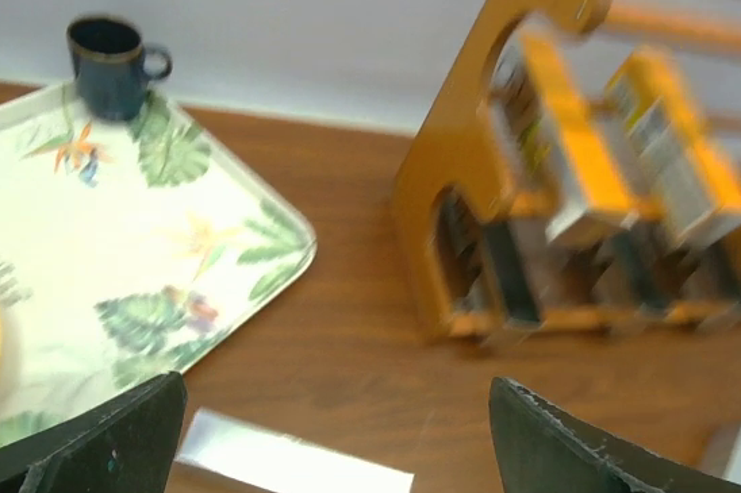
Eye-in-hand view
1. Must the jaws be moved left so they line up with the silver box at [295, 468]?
yes
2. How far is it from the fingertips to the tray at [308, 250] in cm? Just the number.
36.9
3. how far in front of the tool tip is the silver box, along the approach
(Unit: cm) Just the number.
8.3
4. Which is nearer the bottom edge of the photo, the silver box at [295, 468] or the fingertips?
the silver box at [295, 468]
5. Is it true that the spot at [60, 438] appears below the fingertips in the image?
yes
